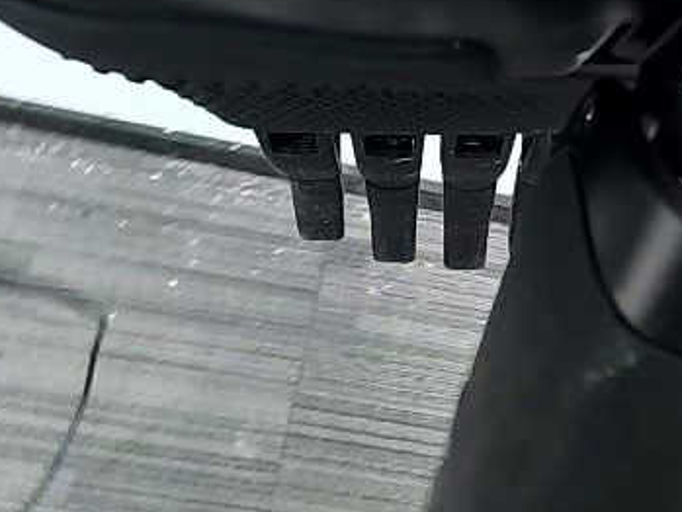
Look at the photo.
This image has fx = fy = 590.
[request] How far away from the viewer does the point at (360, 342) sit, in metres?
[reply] Depth: 0.597 m.
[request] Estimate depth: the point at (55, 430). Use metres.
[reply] About 0.601 m.
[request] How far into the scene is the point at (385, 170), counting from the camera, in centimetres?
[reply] 12.7 cm from the camera.
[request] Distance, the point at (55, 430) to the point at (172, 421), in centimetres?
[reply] I get 10.2 cm.
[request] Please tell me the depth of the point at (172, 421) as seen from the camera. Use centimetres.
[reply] Looks like 59.7 cm.
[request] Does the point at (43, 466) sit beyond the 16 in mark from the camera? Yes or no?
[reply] yes
